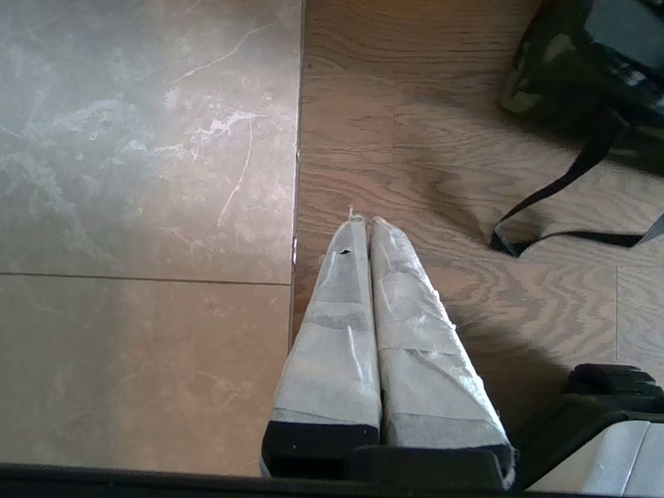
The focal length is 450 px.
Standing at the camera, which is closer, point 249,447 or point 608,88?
point 608,88

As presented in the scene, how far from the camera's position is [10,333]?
23.54 inches

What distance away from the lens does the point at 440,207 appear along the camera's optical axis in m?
0.62

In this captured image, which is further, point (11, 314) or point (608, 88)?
point (11, 314)

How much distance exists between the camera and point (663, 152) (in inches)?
21.10

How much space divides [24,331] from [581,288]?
0.77m

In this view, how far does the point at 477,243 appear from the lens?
0.61m

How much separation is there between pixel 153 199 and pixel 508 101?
1.651 feet

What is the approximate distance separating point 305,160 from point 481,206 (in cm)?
25.1

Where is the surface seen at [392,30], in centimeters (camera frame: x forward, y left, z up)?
(63.1, -8.5, 30.9)

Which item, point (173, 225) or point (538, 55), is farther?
point (173, 225)

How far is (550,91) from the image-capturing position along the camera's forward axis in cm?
54.8

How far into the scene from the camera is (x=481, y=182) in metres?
0.62

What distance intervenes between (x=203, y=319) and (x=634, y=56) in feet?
1.91

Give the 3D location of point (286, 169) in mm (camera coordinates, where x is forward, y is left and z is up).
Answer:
(617, 64, 110)

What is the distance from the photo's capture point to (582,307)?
61.1cm

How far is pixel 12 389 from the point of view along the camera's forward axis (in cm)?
59.5

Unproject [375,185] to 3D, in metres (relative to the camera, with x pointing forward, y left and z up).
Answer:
(0.618, -0.060, 0.087)

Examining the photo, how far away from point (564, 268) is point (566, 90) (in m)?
0.23

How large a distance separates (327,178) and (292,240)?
98 millimetres

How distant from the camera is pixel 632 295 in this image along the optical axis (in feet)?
2.01
